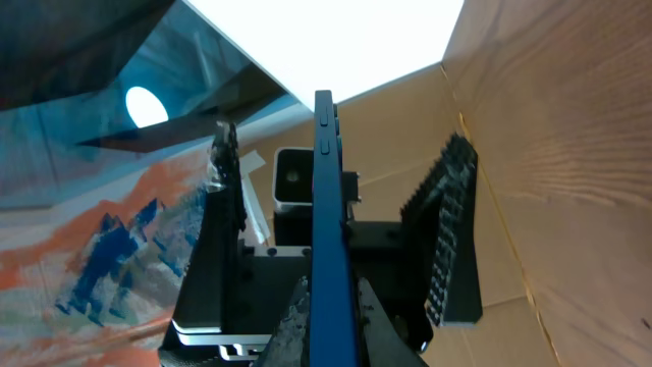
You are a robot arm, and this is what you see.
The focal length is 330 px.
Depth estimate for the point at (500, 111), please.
Around 568 millimetres.
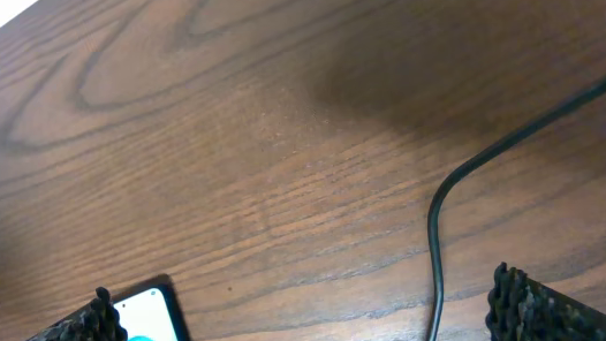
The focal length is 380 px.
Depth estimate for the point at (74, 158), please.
Around 295 millimetres.
